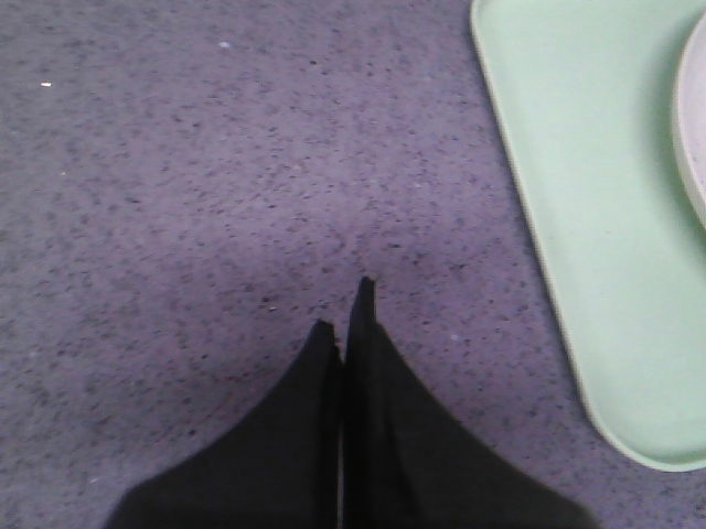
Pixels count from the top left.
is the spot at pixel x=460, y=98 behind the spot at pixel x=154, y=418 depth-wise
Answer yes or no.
Yes.
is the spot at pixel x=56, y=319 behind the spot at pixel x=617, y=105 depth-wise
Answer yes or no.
No.
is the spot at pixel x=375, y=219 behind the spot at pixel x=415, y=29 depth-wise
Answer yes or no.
No.
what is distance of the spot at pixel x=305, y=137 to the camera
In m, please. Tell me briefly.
0.284 m from the camera.
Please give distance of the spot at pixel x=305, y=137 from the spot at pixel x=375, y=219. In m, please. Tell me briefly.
The distance is about 0.059 m.
